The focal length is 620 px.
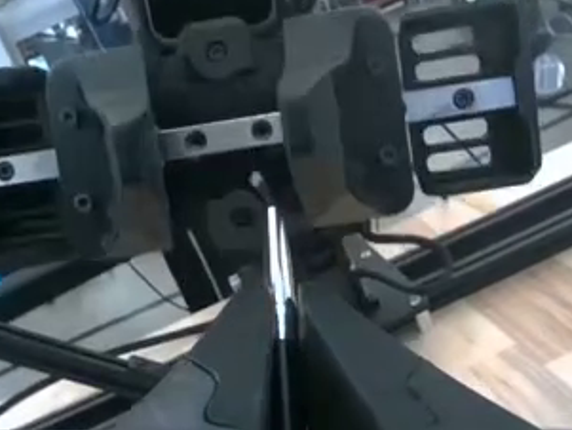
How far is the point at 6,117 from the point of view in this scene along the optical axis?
7.41 inches

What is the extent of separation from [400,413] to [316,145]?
0.335 ft

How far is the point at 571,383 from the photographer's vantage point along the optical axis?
0.382 metres

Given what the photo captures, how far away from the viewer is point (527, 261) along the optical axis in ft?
1.657

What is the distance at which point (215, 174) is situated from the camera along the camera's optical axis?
196 mm

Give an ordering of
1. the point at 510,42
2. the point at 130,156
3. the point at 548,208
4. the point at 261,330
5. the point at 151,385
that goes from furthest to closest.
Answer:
1. the point at 548,208
2. the point at 151,385
3. the point at 510,42
4. the point at 130,156
5. the point at 261,330

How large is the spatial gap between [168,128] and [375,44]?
0.221 feet

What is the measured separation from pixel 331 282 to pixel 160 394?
1.359 feet

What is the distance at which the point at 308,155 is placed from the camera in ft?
0.518

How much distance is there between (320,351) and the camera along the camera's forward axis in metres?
0.084

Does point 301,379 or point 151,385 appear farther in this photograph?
point 151,385

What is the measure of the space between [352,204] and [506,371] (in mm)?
289

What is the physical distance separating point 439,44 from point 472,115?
23 mm

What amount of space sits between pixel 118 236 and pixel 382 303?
34.6cm

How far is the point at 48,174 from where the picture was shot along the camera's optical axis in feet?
0.611

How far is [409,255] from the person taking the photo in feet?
1.795

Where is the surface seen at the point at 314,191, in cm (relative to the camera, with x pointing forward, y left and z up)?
(16.1, -0.7, 0.6)

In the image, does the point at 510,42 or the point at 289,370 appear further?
the point at 510,42

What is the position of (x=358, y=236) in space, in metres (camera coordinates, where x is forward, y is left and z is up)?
(0.564, -0.063, -0.019)

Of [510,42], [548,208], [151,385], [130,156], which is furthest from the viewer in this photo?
[548,208]

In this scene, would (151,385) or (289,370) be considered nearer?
(289,370)

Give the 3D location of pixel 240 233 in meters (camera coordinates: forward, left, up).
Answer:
(0.202, 0.015, -0.006)

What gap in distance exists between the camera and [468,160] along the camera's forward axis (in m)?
0.188
